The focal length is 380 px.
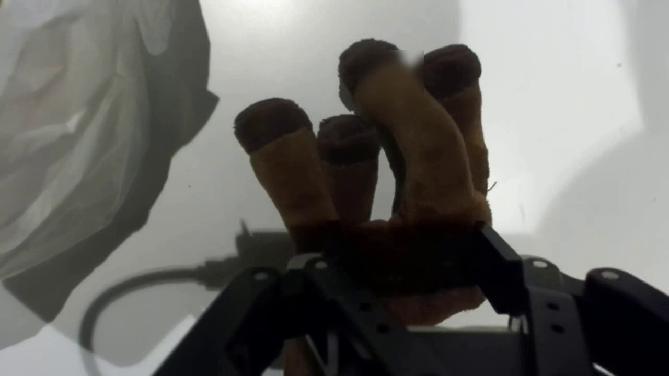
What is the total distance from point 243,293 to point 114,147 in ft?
0.322

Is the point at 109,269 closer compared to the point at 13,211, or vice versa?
the point at 13,211

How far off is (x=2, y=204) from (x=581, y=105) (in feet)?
0.828

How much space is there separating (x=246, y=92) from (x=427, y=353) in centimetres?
14.9

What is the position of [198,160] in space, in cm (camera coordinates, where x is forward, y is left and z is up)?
(19.1, 6.8, 1.5)

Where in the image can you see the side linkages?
[558, 314]

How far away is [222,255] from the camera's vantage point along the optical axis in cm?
20.1

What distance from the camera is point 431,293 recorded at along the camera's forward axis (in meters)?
0.143

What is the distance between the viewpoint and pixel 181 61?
0.593 feet

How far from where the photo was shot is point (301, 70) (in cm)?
18.6

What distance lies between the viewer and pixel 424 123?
134 millimetres

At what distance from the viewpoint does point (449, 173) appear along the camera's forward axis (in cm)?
13.7

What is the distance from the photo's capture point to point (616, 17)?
191 mm

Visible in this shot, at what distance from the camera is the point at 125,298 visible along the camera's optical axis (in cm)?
20.1

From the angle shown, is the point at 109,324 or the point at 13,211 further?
the point at 109,324

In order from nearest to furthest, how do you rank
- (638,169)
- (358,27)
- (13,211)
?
(13,211) → (358,27) → (638,169)

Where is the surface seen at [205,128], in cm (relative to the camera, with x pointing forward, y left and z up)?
(18.8, 6.4, 3.0)
